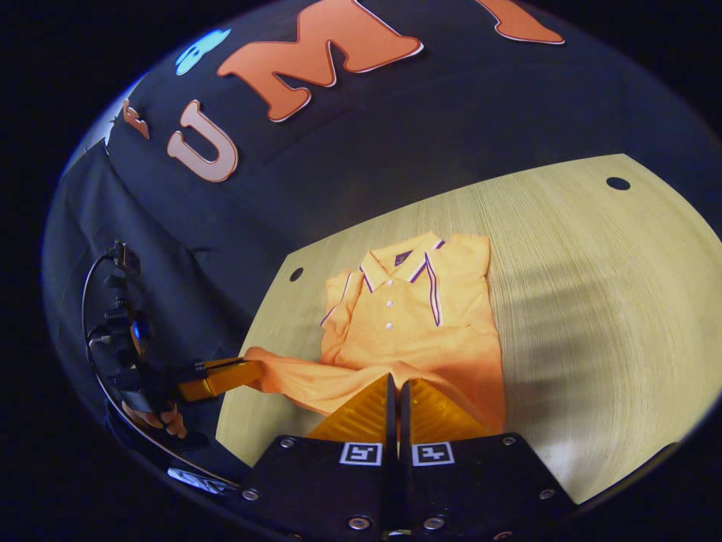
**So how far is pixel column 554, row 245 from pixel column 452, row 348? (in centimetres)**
22.3 centimetres.

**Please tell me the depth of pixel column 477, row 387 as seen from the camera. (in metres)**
0.203 metres.

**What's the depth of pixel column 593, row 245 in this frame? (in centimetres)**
21.5 centimetres.

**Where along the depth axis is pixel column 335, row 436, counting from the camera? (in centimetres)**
7.8 centimetres.

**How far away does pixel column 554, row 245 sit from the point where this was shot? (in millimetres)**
261 millimetres.

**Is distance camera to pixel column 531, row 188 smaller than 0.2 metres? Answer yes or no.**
No.

